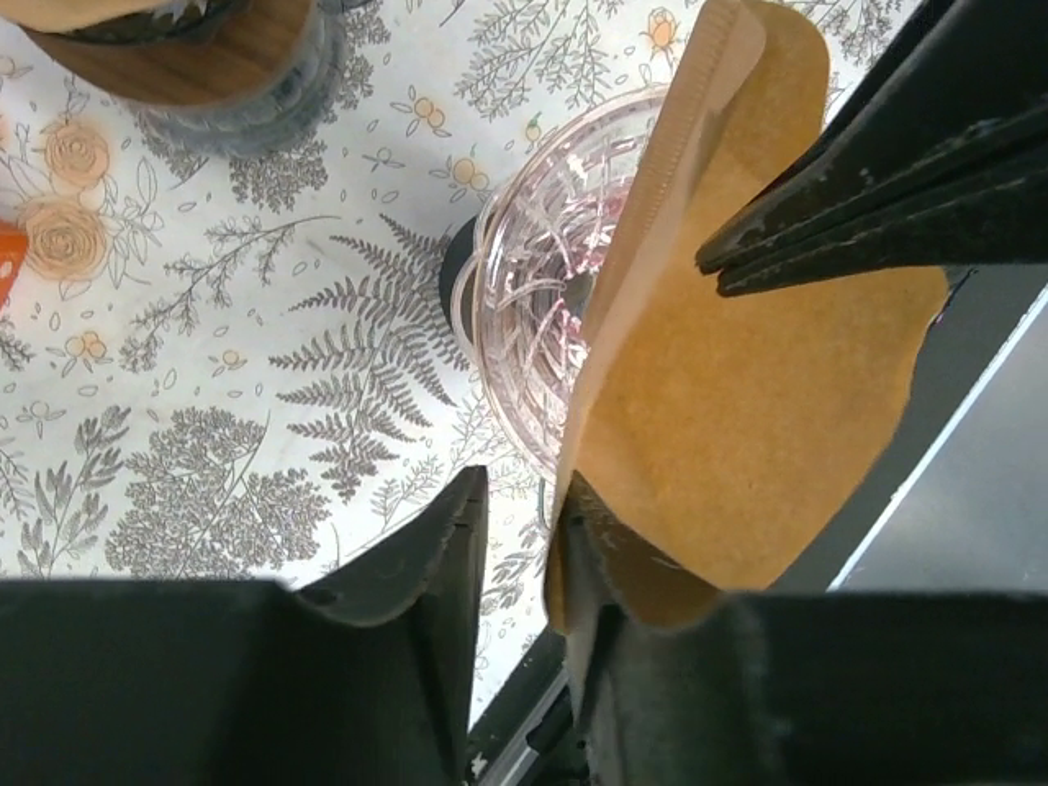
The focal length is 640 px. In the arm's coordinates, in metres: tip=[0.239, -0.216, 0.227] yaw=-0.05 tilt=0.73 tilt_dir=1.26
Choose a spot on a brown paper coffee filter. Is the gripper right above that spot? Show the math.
Brown paper coffee filter: pixel (729, 421)
Going straight down, the gripper lands at: (435, 370)
Gap right in the image ≈ 0.047 m
Gap up in the image ≈ 0.014 m (measured in the arm's xy plane; from this camera angle, the point appears below the landing spot)
Image right, in the arm's axes = (cos(yaw), sin(yaw)) = (cos(-0.05), sin(-0.05)) = (0.999, -0.050)
Image up, in the arm's axes = (-sin(yaw), cos(yaw)) = (0.050, 0.999)
Move = gap right × image right + gap up × image up = 0.047 × (0.999, -0.050) + 0.014 × (0.050, 0.999) = (0.048, 0.012) m
Target = tip + move = (0.239, -0.216) + (0.048, 0.012) = (0.287, -0.204) m
Distance to move = √(0.048² + 0.012²) = 0.049 m
Lined up (within 0.02 m)? 0.049 ≥ 0.02, so no
